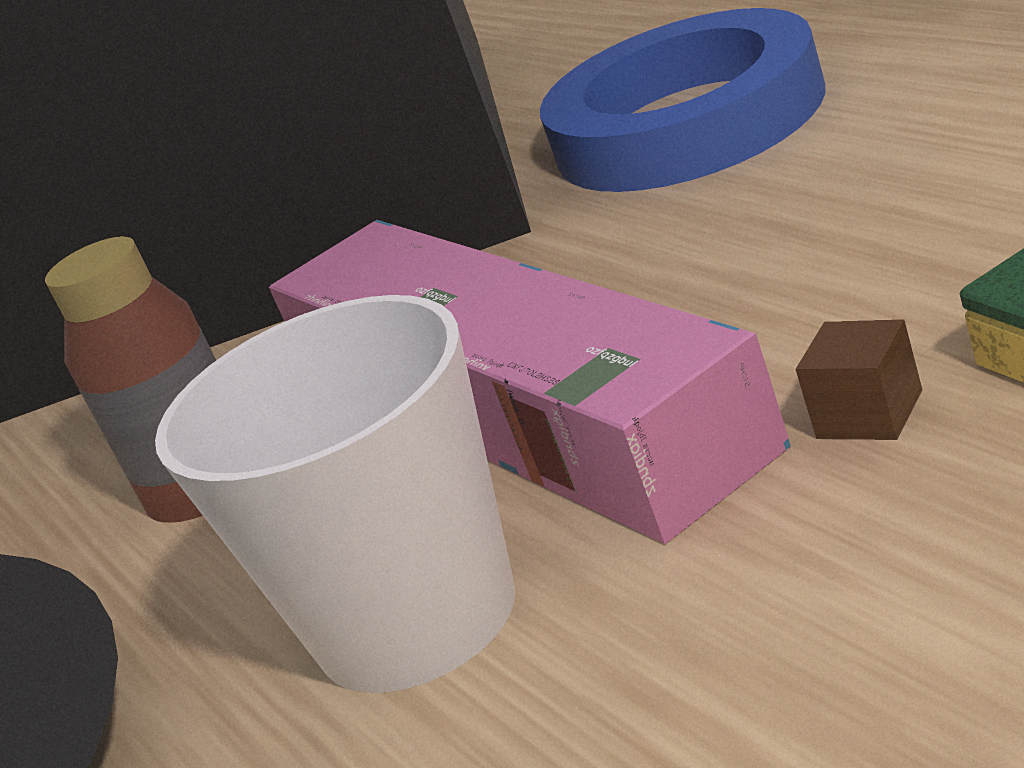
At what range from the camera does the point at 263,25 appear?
1.991 ft

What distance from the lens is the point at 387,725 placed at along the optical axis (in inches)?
16.85

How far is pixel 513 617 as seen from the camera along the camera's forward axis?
449mm

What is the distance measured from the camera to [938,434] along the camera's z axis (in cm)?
45.4

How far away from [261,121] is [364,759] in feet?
0.93

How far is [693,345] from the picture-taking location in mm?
458

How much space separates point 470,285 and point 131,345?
10.7 centimetres

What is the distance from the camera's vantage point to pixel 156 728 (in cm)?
46.0

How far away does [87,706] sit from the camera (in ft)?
1.46

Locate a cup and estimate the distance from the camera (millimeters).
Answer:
[364,507], 401 millimeters

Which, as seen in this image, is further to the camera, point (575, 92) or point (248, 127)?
point (575, 92)

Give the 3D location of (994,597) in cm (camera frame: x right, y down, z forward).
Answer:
(11.2, 4.9, 39.3)

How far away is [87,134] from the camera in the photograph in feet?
2.03

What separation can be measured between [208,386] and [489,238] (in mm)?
224

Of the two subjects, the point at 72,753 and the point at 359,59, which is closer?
the point at 72,753

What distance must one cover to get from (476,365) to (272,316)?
0.626ft

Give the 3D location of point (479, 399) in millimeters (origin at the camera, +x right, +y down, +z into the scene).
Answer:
(-10, 5, 498)

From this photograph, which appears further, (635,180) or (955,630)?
(635,180)
